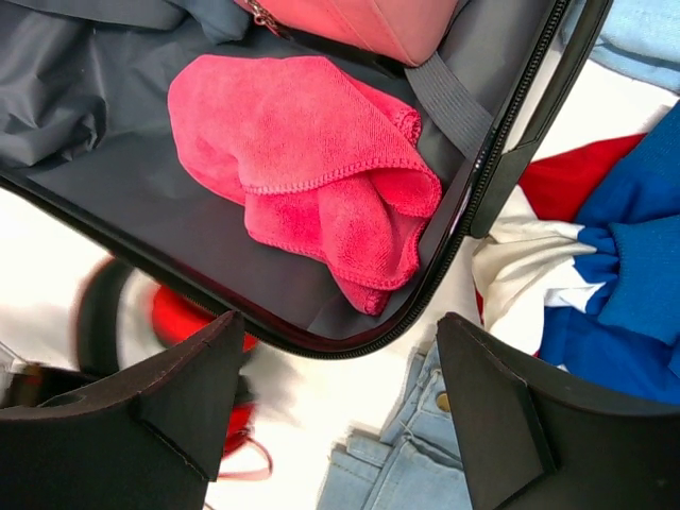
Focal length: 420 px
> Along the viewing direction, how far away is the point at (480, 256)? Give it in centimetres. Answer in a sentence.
The point at (480, 256) lies at roughly 26.9 cm from the camera.
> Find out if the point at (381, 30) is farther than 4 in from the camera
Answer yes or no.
Yes.
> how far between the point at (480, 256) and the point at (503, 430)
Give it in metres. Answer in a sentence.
The point at (480, 256) and the point at (503, 430) sit about 0.190 m from each other.
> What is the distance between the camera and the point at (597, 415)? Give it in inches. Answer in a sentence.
In camera coordinates, the point at (597, 415) has a depth of 2.2 in.
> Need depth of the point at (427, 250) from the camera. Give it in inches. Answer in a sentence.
Relative to the camera, the point at (427, 250) sits at a depth of 8.3 in.
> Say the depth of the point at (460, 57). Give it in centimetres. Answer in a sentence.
Measured from the camera, the point at (460, 57) is 23.5 cm away.
